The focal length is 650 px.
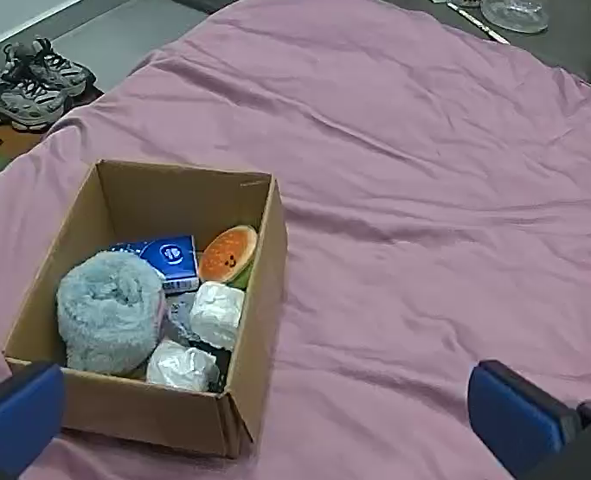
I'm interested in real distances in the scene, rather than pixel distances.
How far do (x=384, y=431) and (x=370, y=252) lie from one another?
0.173 m

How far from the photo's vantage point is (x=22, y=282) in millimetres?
528

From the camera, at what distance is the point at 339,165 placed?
2.116ft

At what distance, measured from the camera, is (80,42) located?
165.6 centimetres

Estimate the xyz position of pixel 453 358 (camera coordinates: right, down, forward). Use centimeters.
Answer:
(12.0, 9.0, 47.5)

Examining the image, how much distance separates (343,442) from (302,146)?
33.1 cm

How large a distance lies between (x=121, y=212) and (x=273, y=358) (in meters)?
0.183

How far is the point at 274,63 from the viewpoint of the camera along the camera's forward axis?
2.509ft

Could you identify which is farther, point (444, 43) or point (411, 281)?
point (444, 43)

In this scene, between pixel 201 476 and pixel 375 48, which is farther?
pixel 375 48

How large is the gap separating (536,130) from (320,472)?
47.9 cm

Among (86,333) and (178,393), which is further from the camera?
(86,333)

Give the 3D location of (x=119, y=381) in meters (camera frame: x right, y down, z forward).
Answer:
(-0.103, 0.084, 0.364)

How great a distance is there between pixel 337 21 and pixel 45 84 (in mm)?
816

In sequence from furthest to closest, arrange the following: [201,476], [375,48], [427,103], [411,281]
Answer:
[375,48], [427,103], [411,281], [201,476]

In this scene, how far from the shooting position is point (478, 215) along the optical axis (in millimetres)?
600

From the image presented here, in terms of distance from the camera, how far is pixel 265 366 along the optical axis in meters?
0.451

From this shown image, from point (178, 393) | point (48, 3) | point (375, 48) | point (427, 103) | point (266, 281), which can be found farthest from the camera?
point (48, 3)

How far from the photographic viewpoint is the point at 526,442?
10.9 cm

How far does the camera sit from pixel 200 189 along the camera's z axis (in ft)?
1.679

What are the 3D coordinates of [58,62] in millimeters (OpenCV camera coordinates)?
(-555, -415, 1403)

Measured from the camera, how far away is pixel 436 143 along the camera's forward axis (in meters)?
0.679

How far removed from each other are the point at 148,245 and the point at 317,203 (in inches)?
6.29
